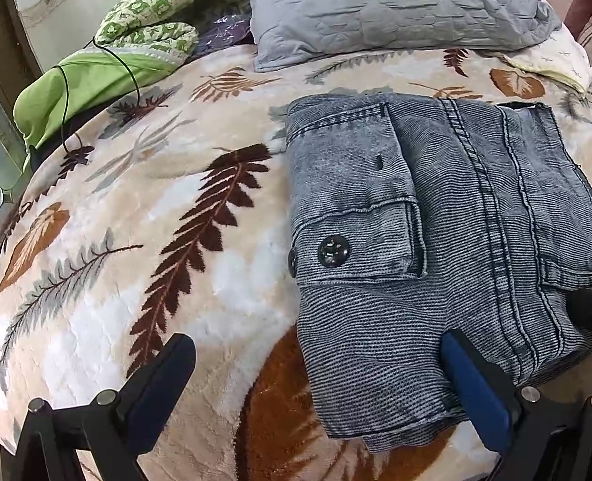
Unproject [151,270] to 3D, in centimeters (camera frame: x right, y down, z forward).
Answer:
(-10.3, 2.0, 18.6)

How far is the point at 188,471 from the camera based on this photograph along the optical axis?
0.379ft

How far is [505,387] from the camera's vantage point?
0.060 m

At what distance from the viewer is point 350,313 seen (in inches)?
4.30

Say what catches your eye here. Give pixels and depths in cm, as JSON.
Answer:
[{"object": "leaf-patterned blanket", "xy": [128, 234], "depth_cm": 21.3}]

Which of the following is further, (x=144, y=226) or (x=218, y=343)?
(x=144, y=226)

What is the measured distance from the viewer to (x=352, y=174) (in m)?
0.144

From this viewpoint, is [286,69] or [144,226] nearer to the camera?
[144,226]

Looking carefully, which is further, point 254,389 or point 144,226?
point 144,226

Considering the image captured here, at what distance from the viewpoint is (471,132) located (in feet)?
0.479

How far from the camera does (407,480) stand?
103mm

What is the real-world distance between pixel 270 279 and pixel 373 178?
0.081 meters

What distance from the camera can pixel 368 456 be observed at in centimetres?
11.0

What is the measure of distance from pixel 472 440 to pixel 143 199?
303 millimetres

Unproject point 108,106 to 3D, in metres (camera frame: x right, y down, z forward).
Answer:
(-0.355, -0.253, 0.413)

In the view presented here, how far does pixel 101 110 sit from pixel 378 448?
2.012 feet

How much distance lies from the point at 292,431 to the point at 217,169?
0.218 metres

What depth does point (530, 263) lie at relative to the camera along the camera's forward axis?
9.9 cm
